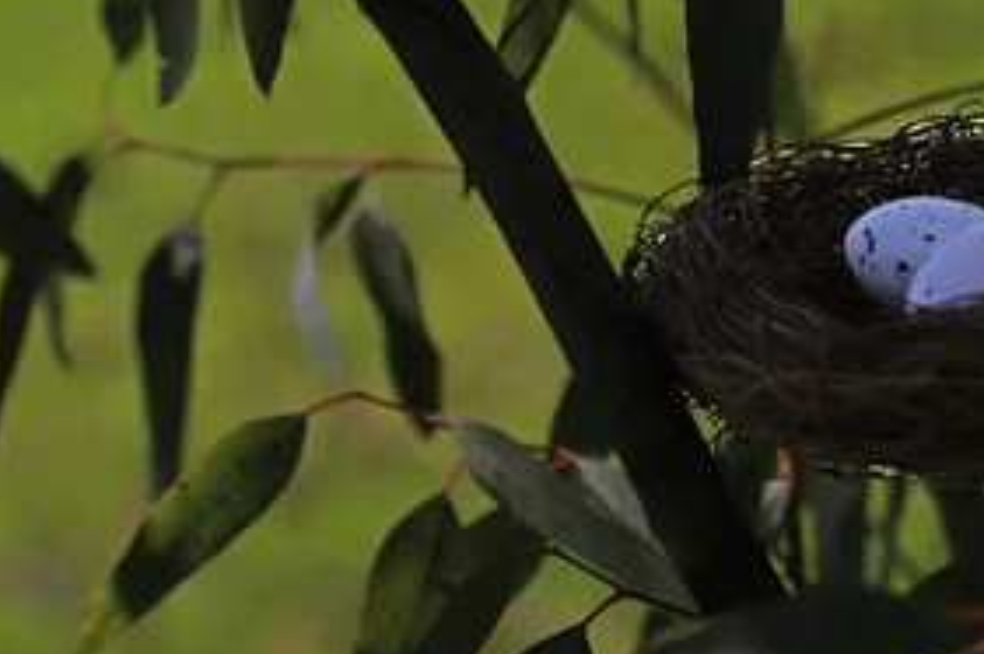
1. Does the speckled egg at <905, 243> or the bird nest sit farther from the camera? Reply in plain English.
The speckled egg, it's more distant.
